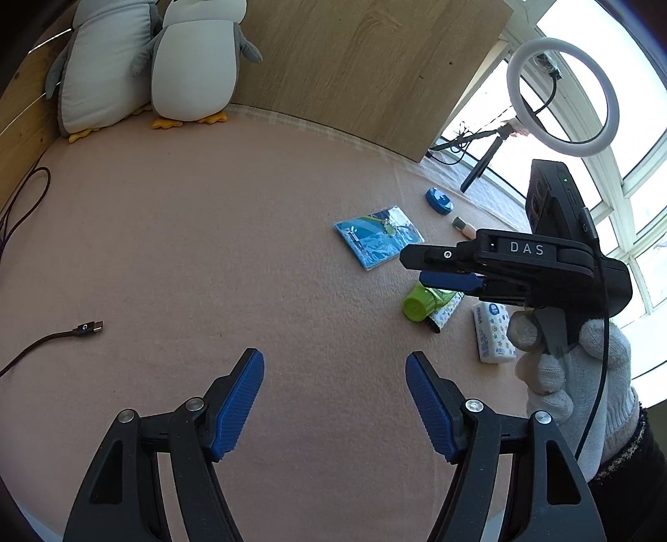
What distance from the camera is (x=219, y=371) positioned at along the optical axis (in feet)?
0.527

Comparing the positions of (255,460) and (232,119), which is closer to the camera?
(255,460)

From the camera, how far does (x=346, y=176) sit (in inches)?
12.54

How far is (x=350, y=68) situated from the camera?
11.55 inches

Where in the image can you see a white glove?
(575,375)

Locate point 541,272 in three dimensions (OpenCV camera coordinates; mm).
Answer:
(120, -7, 114)

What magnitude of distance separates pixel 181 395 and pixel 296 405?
0.083 m

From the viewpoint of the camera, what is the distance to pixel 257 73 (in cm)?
28.4

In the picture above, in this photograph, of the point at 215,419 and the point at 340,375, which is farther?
the point at 340,375

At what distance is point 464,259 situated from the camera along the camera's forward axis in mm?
153

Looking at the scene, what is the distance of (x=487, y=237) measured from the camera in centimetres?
12.7

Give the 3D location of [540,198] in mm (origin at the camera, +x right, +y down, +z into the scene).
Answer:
(163, -69, 148)

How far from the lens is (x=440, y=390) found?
0.080 metres

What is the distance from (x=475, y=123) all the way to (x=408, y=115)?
238mm

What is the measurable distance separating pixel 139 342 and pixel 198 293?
0.062 meters

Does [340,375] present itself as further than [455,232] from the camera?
No

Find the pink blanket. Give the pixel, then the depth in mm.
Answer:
(209, 250), 198 mm

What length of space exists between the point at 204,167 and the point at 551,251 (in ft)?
1.036

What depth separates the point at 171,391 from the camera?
139 millimetres
